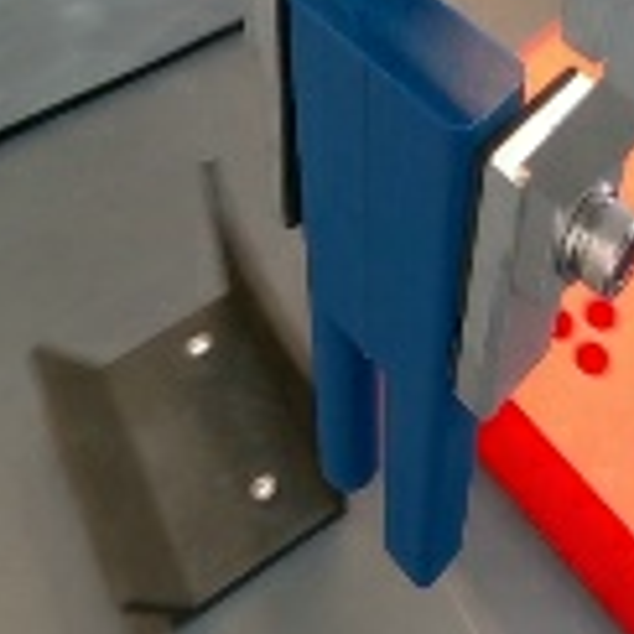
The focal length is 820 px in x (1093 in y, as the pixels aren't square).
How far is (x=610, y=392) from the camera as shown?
13.29 inches

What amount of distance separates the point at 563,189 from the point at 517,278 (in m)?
0.01

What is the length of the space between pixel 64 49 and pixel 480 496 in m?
0.34

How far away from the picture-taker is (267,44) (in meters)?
0.14

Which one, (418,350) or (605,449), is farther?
(605,449)

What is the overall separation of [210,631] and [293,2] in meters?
0.27

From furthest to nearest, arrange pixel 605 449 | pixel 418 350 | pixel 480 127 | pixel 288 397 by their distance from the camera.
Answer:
pixel 288 397 → pixel 605 449 → pixel 418 350 → pixel 480 127

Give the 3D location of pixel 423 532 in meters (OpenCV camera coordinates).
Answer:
(0.021, 0.033, 0.161)

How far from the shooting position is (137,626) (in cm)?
35.6

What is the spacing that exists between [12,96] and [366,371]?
0.42 meters

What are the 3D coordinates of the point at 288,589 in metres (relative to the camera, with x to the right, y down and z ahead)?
(-0.013, 0.092, 0.358)

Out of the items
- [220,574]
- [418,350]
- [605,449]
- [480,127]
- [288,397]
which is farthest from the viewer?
[288,397]

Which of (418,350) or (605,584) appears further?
(605,584)

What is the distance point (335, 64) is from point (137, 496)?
279 mm

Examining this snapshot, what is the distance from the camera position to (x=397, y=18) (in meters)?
0.12

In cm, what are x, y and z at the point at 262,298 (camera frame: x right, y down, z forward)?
(-2.4, -0.5, 37.0)

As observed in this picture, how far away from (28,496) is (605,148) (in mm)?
350

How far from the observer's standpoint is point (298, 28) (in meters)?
0.13

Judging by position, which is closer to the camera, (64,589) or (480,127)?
(480,127)

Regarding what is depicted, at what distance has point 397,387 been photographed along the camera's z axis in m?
0.14

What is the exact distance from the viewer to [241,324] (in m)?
0.43

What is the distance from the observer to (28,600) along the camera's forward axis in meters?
0.37

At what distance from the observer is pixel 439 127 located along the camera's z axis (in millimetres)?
110
